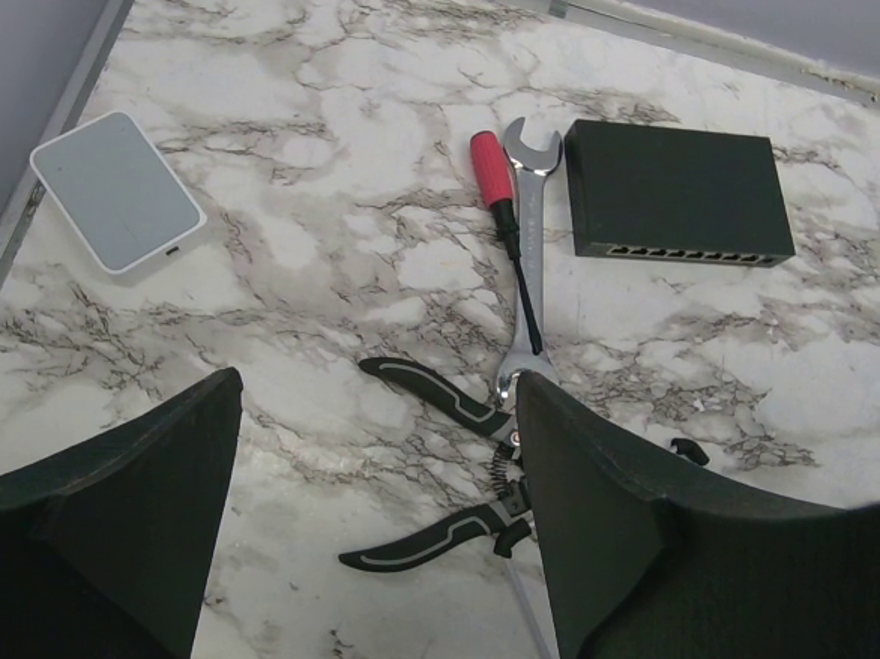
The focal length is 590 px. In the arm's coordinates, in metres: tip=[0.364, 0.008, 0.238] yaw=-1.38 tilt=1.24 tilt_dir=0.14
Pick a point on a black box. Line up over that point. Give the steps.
Black box: at (672, 194)
Spot straight below the gripper: (339, 469)
Offset right in the image: about 0.228 m
Offset up in the image: about 0.191 m
Image right, in the arm's axes = (cos(yaw), sin(yaw)) = (cos(-1.38), sin(-1.38)) = (0.190, -0.982)
Image up, in the arm's axes = (-sin(yaw), cos(yaw)) = (0.982, 0.190)
Move = offset right * image right + offset up * image up = 0.228 * (0.190, -0.982) + 0.191 * (0.982, 0.190) = (0.231, -0.188) m
Goal = tip + move = (0.364, 0.008) + (0.231, -0.188) = (0.595, -0.180) m
Length of the move = sqrt(0.231^2 + (-0.188)^2) = 0.298 m
Already lined up (within 0.02 m)? 0.298 >= 0.02, so no
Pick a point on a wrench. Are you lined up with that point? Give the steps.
Wrench: at (535, 164)
Spot straight below the gripper: (339, 469)
Offset right in the image: about 0.135 m
Offset up in the image: about 0.219 m
Image right, in the arm's axes = (cos(yaw), sin(yaw)) = (cos(-1.38), sin(-1.38)) = (0.190, -0.982)
Image up, in the arm's axes = (-sin(yaw), cos(yaw)) = (0.982, 0.190)
Move = offset right * image right + offset up * image up = 0.135 * (0.190, -0.982) + 0.219 * (0.982, 0.190) = (0.241, -0.091) m
Goal = tip + move = (0.364, 0.008) + (0.241, -0.091) = (0.605, -0.083) m
Length of the move = sqrt(0.241^2 + (-0.091)^2) = 0.258 m
Lined up (within 0.02 m)? 0.258 >= 0.02, so no
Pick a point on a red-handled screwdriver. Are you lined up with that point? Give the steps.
Red-handled screwdriver: at (491, 167)
Spot straight below the gripper: (339, 469)
Offset right in the image: about 0.099 m
Offset up in the image: about 0.207 m
Image right, in the arm's axes = (cos(yaw), sin(yaw)) = (cos(-1.38), sin(-1.38)) = (0.190, -0.982)
Image up, in the arm's axes = (-sin(yaw), cos(yaw)) = (0.982, 0.190)
Move = offset right * image right + offset up * image up = 0.099 * (0.190, -0.982) + 0.207 * (0.982, 0.190) = (0.222, -0.058) m
Goal = tip + move = (0.364, 0.008) + (0.222, -0.058) = (0.586, -0.050) m
Length of the move = sqrt(0.222^2 + (-0.058)^2) = 0.229 m
Lined up (within 0.02 m)? 0.229 >= 0.02, so no
